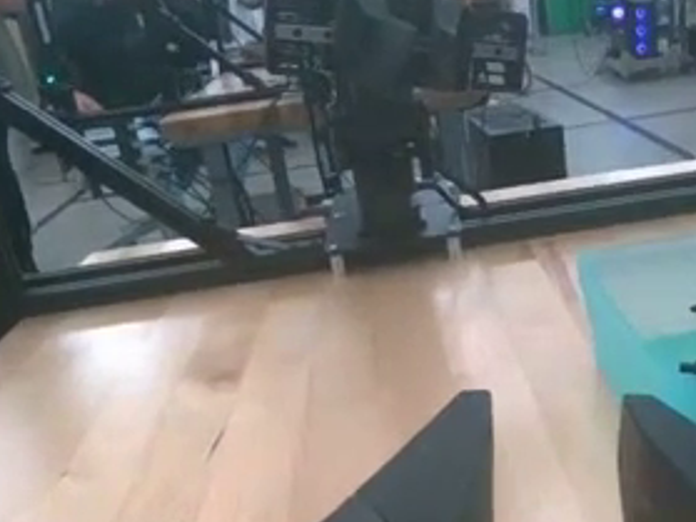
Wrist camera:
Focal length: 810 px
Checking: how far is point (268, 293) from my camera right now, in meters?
0.735 meters

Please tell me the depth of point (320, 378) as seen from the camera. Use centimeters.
55.0 centimeters

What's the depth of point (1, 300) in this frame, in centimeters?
78.0 centimeters

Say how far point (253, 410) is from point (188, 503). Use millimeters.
96 millimeters

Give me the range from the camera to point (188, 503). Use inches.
17.1 inches

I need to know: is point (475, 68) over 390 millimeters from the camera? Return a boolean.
True

